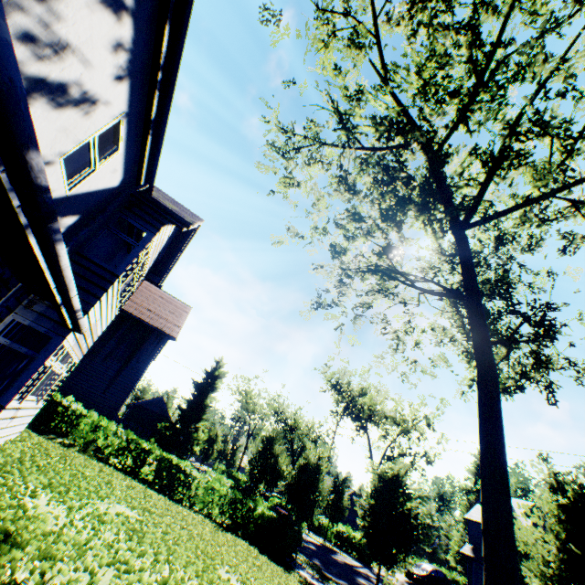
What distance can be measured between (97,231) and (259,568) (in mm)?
12465

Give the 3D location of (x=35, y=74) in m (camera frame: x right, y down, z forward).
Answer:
(-2.96, -2.51, 3.36)

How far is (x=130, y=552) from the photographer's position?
18.4ft

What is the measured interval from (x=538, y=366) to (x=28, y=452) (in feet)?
48.5

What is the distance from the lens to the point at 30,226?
2701 mm

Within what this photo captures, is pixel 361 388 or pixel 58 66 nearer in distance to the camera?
pixel 58 66

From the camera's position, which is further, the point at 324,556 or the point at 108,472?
the point at 324,556

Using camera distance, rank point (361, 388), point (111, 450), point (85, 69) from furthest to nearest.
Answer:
1. point (361, 388)
2. point (111, 450)
3. point (85, 69)

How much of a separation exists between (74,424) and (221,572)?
9.66 m

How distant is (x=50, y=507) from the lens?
5.51 metres

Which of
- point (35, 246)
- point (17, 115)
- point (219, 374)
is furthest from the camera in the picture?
point (219, 374)

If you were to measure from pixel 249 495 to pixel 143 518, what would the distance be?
16.0 meters

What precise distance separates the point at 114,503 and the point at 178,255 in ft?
27.5

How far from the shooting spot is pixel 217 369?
4266cm

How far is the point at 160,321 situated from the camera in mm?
20625

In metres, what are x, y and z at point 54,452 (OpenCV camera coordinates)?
(-7.35, 4.92, 9.02)

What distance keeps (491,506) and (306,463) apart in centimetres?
1672

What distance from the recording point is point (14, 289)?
5777 millimetres

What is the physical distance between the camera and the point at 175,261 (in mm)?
12336

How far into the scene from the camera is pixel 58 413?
13.1 metres

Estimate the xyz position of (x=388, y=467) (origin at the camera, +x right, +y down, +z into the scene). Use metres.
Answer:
(5.41, 9.83, 16.42)

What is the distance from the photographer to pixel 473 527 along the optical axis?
115 feet

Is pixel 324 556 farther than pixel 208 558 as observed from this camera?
Yes
